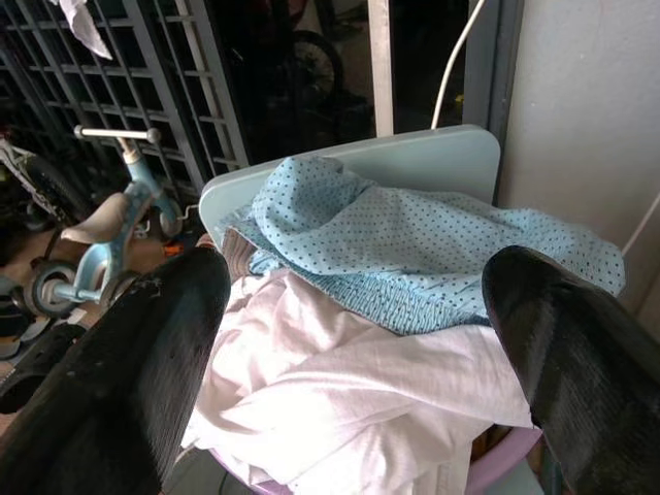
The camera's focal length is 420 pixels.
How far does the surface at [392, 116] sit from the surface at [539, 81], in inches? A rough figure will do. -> About 15 inches.
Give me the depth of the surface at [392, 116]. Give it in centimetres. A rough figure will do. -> About 104 centimetres.
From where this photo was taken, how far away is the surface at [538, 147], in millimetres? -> About 806 millimetres.
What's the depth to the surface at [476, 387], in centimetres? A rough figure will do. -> About 23 centimetres.
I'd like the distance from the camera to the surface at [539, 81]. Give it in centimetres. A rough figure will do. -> About 73 centimetres.
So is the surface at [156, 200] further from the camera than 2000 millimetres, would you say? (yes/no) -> No.
